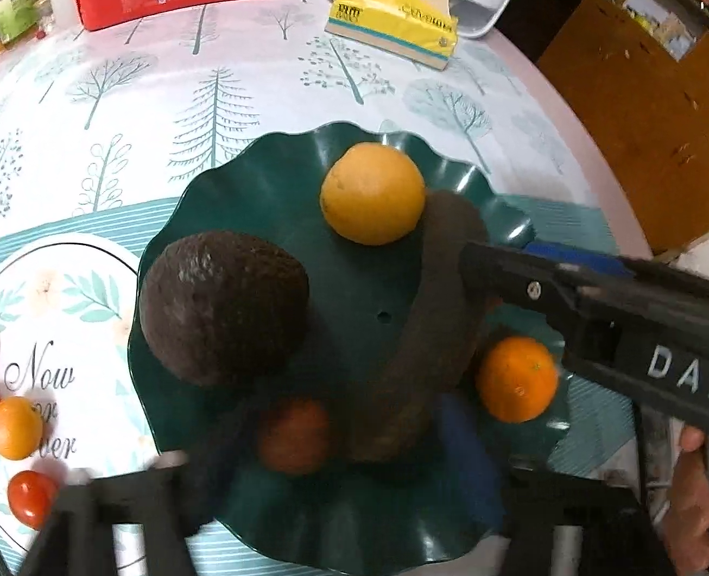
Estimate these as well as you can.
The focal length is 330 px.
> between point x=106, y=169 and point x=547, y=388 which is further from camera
Point x=106, y=169
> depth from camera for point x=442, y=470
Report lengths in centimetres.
14.6 cm
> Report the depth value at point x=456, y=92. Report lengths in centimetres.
29.1 cm
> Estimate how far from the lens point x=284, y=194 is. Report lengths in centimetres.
17.7 cm
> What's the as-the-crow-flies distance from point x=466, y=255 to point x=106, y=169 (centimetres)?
22.3 cm
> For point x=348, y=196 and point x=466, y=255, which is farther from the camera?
Point x=348, y=196
